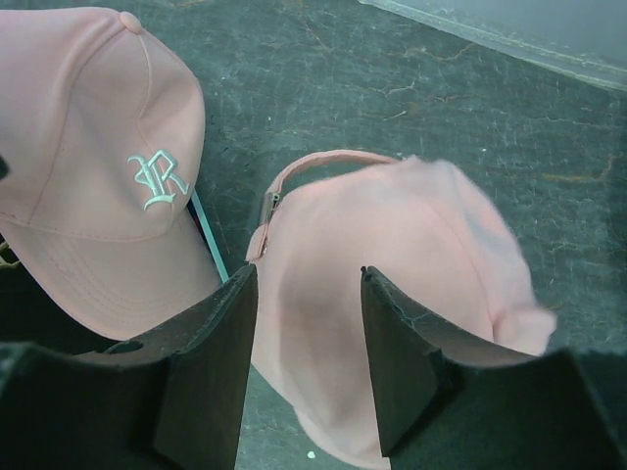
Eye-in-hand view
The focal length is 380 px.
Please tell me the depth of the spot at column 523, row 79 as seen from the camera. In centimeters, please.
51.2 cm.
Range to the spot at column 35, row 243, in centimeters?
23.8 cm.
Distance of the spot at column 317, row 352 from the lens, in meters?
0.173 m.
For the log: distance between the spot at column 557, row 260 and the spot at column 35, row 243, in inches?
19.8 in.
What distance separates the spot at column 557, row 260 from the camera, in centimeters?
44.2 cm.
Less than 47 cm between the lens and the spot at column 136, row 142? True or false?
True.
